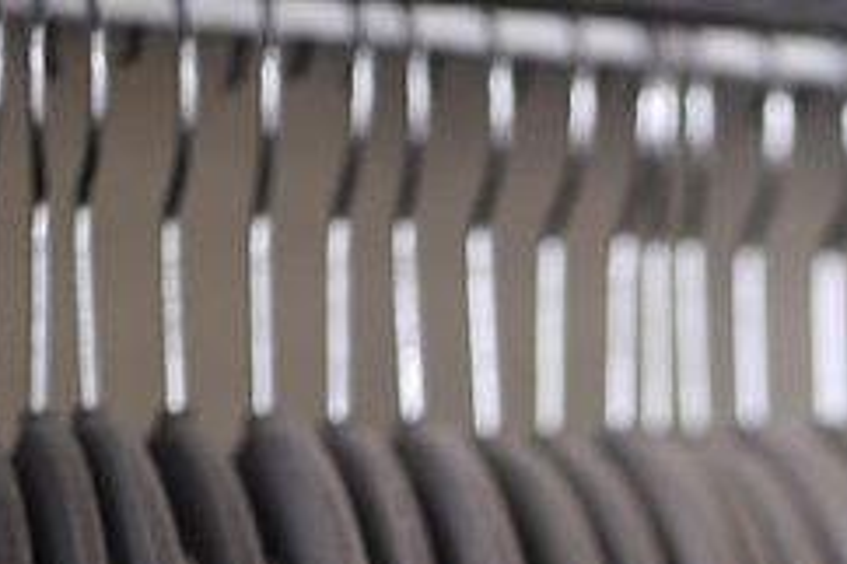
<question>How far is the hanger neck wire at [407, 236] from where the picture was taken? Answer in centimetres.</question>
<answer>92.8 centimetres</answer>
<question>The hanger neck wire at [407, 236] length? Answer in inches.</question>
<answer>4.2 inches</answer>
